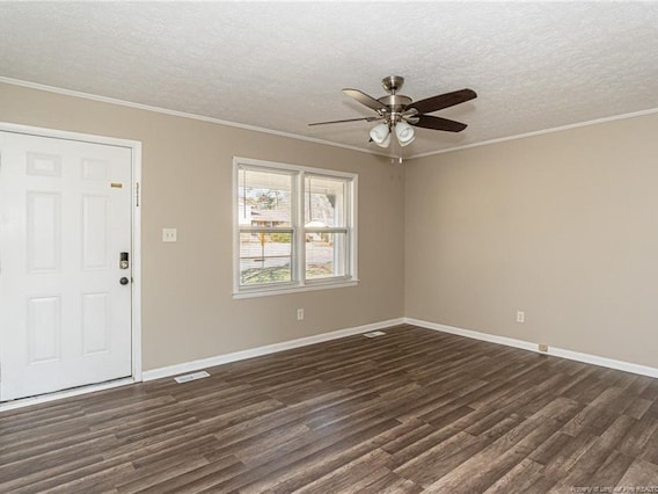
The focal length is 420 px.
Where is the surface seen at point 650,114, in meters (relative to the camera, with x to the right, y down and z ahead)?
(2.99, -1.23, 3.91)

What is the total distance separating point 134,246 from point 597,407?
159 inches

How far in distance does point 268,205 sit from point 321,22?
2.62m

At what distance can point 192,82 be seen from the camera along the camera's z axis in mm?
3180

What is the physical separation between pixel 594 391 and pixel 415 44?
3.19 meters

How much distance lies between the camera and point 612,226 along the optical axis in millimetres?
4181

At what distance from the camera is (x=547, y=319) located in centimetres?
469

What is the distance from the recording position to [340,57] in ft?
8.95

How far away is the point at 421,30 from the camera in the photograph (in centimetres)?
239

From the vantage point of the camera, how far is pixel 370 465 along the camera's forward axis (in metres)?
2.43

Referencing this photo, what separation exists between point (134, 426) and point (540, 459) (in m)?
2.66

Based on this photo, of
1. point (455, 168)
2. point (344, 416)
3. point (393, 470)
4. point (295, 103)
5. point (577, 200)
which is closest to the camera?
point (393, 470)

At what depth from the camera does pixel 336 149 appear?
5.26 m

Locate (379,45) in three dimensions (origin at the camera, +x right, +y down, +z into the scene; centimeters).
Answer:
(31, -124, 256)

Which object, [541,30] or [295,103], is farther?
[295,103]

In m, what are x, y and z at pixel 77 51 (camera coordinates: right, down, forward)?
(-1.61, -1.25, 2.65)

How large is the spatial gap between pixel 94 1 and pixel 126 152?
1756 millimetres

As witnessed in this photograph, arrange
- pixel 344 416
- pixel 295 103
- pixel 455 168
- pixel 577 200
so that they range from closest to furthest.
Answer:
pixel 344 416 → pixel 295 103 → pixel 577 200 → pixel 455 168

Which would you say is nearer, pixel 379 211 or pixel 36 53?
pixel 36 53

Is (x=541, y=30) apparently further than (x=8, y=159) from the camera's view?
No

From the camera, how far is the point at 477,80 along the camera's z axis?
3.13 meters

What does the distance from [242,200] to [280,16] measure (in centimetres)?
247

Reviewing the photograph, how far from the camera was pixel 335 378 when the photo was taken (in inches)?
152
